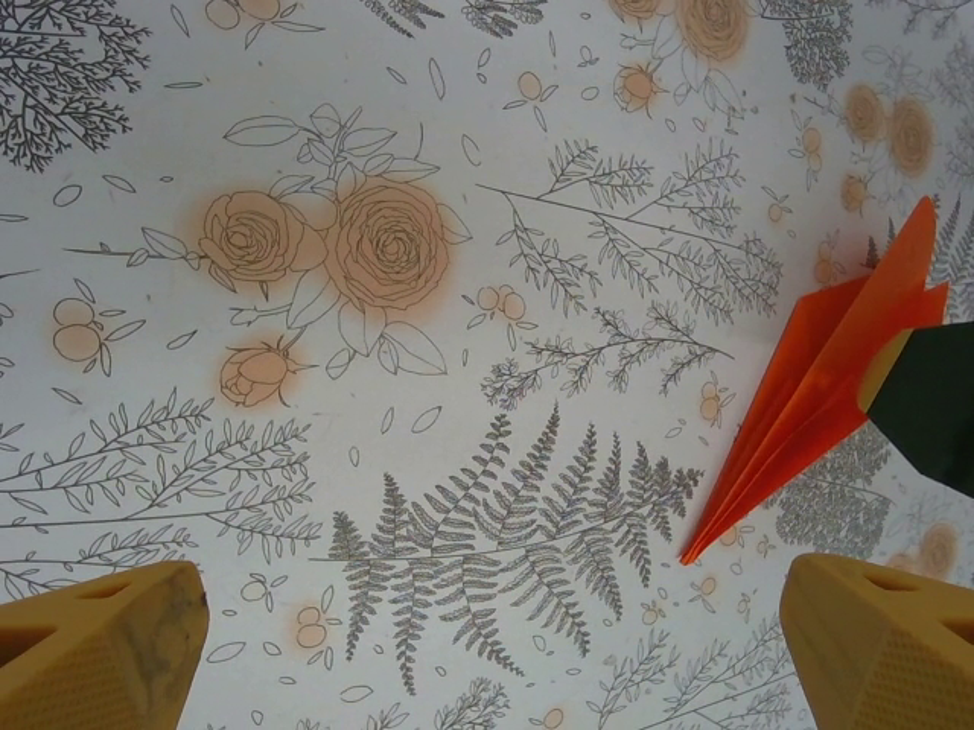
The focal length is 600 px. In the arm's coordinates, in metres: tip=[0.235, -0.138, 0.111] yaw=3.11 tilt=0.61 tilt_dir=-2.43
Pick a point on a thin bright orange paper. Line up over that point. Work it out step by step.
Thin bright orange paper: at (802, 411)
Spot straight below the gripper: (338, 466)
Error right in the picture ≈ 0.216 m
Error up in the picture ≈ 0.002 m
Picture right, in the arm's axes = (cos(yaw), sin(yaw)) = (cos(3.11), sin(3.11)) = (-1.000, 0.032)
Picture up, in the arm's axes = (-sin(yaw), cos(yaw)) = (-0.032, -1.000)
Move = error right × picture right + error up × picture up = 0.216 × (-1.000, 0.032) + 0.002 × (-0.032, -1.000) = (-0.216, 0.005) m
New position = tip + move = (0.235, -0.138) + (-0.216, 0.005) = (0.019, -0.133) m
Length of the move = √((-0.216)² + 0.005²) = 0.216 m
Already lined up (within 0.02 m)? 0.216 ≥ 0.02, so no
